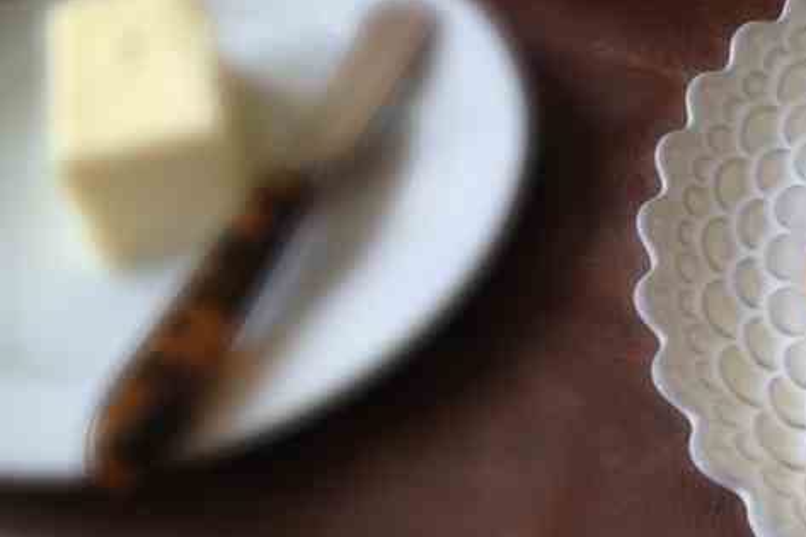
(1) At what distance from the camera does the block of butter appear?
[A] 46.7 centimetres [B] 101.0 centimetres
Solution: A
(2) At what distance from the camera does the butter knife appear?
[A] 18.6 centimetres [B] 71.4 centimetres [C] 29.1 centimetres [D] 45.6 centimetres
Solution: D
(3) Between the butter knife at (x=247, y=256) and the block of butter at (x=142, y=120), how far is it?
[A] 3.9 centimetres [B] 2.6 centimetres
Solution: A
